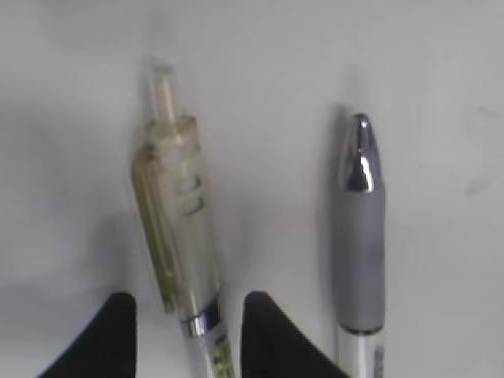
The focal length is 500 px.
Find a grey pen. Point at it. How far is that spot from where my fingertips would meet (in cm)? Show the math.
Where the fingertips would meet: at (189, 329), depth ≈ 12.0 cm
Grey pen: at (360, 234), depth ≈ 11.3 cm
Forward = object depth - fingertip depth = 11.3 - 12.0 = -0.7 cm
Right of the fingertips ≈ 3.8 cm
Down from the fingertips ≈ -2.4 cm
Straight-line distance = √(forward² + right² + down²) = √((-0.7)² + 3.8² + (-2.4)²) = 4.5 cm
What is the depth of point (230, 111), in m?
0.11
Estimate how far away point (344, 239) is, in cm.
11.6
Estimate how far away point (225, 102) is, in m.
0.10
